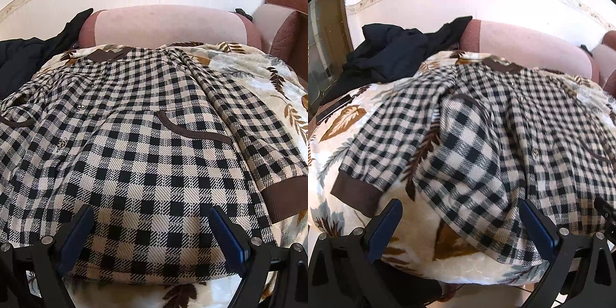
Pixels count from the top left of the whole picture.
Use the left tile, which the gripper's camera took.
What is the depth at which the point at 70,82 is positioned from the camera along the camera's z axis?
0.30 metres

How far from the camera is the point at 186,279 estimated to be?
4.25 inches

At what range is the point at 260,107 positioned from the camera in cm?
24.6

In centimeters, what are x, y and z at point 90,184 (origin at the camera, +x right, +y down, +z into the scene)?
(-6.6, 3.1, 15.9)

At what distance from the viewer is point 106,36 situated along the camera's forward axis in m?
0.52

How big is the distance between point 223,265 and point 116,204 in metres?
0.12

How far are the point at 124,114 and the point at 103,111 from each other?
2.15 inches

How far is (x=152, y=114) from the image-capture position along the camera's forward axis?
0.766ft

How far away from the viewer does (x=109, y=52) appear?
497 millimetres

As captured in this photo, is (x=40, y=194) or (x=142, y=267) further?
(x=40, y=194)

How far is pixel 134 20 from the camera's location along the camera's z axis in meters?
0.49

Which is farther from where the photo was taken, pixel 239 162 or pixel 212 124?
pixel 212 124

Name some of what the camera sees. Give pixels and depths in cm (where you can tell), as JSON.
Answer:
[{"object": "black-and-cream checked jacket", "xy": [132, 148], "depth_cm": 19.0}, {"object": "pink sofa backrest", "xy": [167, 23], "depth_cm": 49.2}, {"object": "dark garment", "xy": [17, 61]}]

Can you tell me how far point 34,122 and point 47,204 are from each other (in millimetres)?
172

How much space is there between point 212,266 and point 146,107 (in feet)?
0.75

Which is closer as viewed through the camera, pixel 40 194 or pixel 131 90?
pixel 40 194

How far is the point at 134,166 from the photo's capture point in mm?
173

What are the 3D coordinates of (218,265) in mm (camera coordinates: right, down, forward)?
(58, 98, 111)
